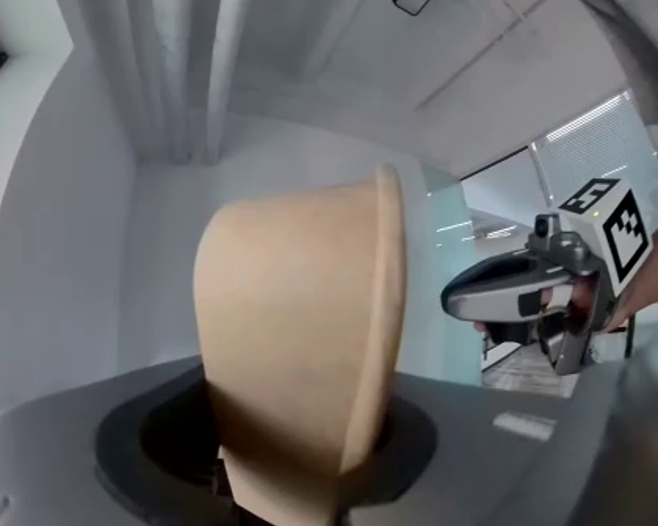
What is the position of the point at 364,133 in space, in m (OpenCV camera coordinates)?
(0.444, -1.401, 2.450)

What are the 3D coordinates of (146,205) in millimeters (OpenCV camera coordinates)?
(-1132, -353, 1167)

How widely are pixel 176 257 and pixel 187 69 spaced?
103.0 cm

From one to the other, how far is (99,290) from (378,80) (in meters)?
3.172

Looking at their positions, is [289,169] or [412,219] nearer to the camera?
[289,169]

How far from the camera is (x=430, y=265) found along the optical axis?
2100mm

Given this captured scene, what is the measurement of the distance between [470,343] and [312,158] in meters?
2.168

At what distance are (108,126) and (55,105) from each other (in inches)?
18.58

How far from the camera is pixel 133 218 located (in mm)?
1116

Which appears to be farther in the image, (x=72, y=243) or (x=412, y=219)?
(x=412, y=219)

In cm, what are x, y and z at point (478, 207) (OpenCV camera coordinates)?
(214.6, -72.7, 323.0)

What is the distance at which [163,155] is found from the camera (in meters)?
1.122

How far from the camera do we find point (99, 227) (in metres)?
0.720

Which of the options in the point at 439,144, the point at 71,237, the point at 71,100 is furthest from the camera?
the point at 439,144

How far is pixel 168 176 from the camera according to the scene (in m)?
1.265

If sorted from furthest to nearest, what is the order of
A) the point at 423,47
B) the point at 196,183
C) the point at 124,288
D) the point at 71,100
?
the point at 423,47
the point at 196,183
the point at 124,288
the point at 71,100

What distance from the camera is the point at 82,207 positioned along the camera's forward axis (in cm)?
54.6

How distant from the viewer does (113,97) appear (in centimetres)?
61.3

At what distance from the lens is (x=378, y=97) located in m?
2.606

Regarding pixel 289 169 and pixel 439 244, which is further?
pixel 439 244

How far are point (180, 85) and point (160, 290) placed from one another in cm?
110.9

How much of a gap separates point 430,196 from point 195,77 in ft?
8.491

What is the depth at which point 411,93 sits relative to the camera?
255.9 centimetres
